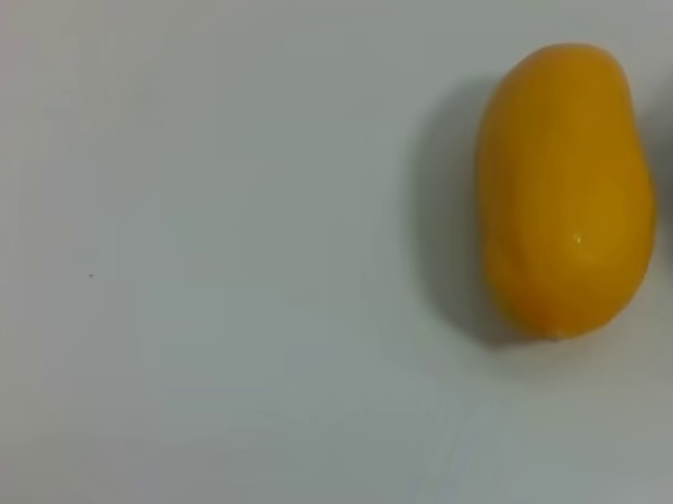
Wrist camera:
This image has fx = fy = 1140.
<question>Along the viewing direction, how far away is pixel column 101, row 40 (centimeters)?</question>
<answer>39.0</answer>
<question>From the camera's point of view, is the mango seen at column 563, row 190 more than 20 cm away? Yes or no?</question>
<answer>yes</answer>
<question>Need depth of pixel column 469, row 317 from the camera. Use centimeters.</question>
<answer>32.9</answer>
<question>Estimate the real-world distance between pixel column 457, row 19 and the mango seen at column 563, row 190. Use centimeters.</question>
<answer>11.3</answer>
